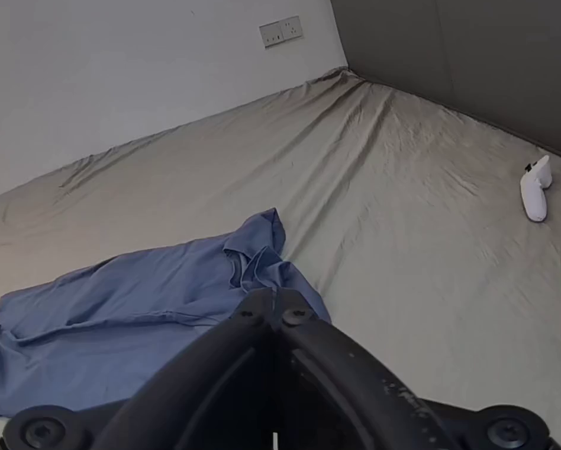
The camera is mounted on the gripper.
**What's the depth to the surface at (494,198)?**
approx. 0.476 meters

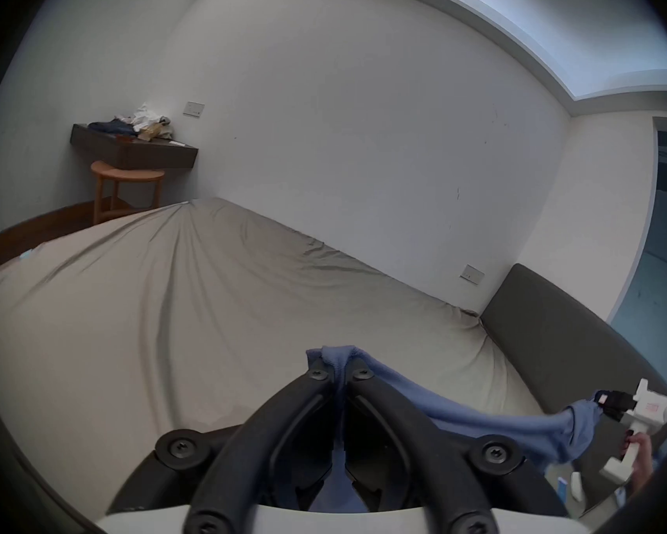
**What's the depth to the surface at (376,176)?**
approx. 1.156 meters

